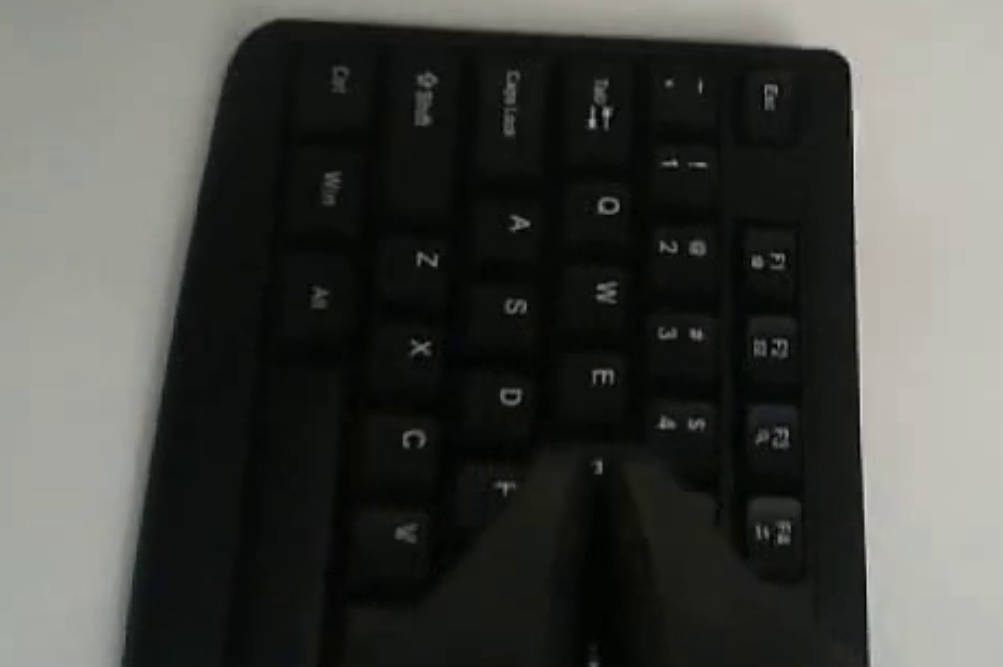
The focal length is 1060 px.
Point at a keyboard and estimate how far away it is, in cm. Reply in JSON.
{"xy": [482, 247], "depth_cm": 22.3}
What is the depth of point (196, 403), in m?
0.216
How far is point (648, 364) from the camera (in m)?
0.219
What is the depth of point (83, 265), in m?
0.233
